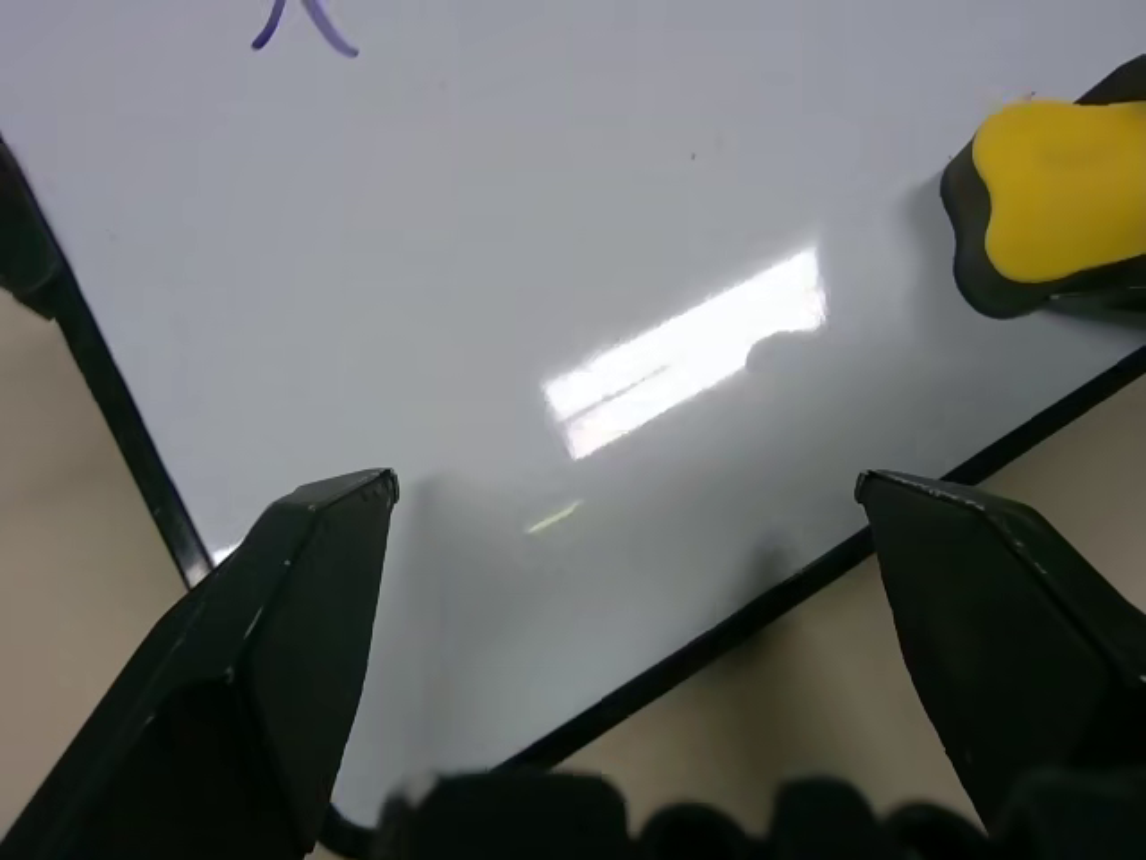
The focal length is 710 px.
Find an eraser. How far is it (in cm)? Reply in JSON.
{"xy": [1059, 187], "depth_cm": 11.6}
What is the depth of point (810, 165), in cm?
13.7
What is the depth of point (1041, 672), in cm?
6.8
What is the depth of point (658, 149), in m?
0.14
